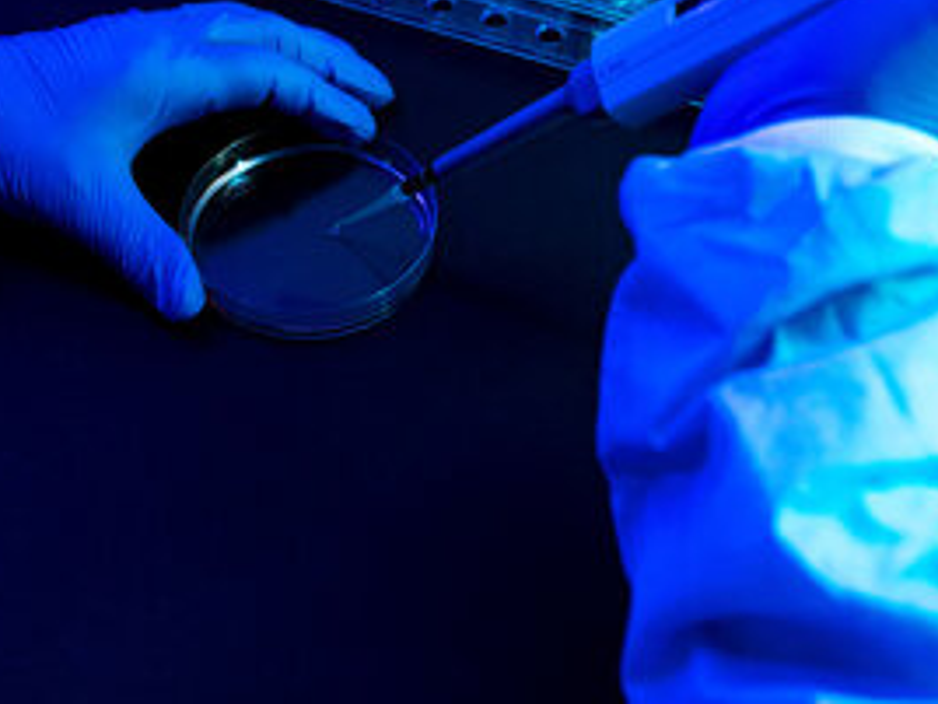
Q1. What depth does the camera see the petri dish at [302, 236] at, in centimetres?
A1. approximately 93.4 cm

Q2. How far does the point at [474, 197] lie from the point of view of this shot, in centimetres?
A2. approximately 94.7 cm

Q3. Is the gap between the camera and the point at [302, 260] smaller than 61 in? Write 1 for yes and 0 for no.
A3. 1

